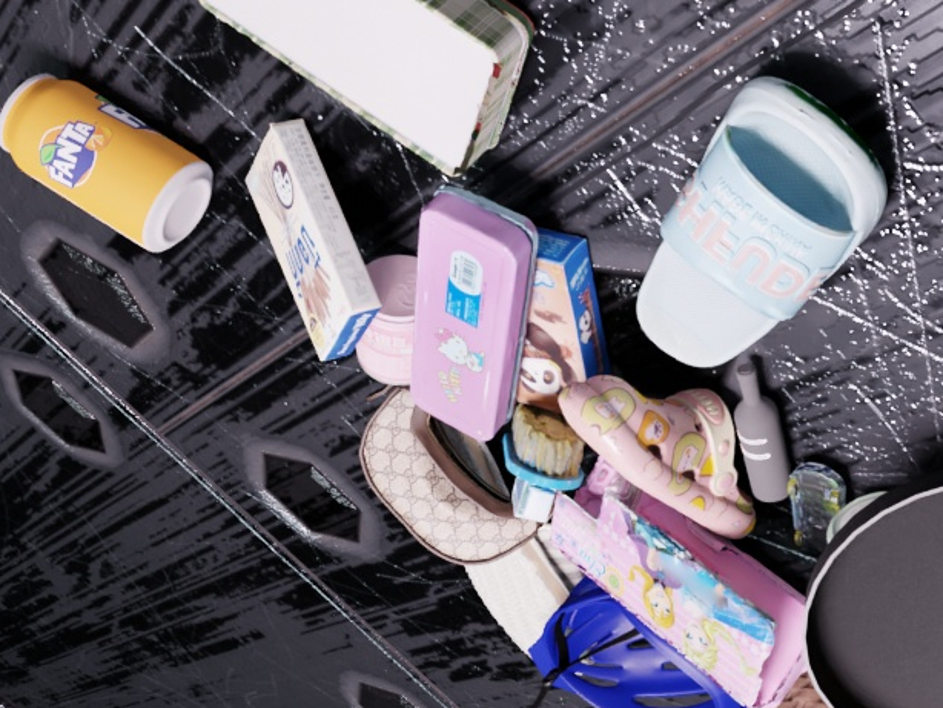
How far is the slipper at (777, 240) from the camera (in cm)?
81.9
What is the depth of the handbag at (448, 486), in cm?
110.0
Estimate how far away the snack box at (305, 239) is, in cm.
99.0
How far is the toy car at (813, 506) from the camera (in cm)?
98.8
